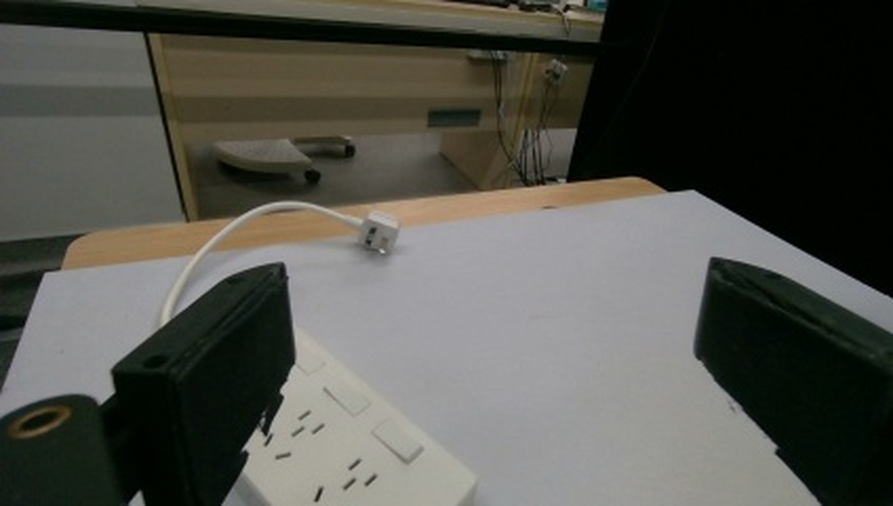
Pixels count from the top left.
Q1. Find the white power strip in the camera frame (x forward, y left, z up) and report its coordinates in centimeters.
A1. (25.1, 5.8, -11.0)

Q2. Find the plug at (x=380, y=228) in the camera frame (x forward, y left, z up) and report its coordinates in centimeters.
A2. (44.0, 6.4, 2.4)

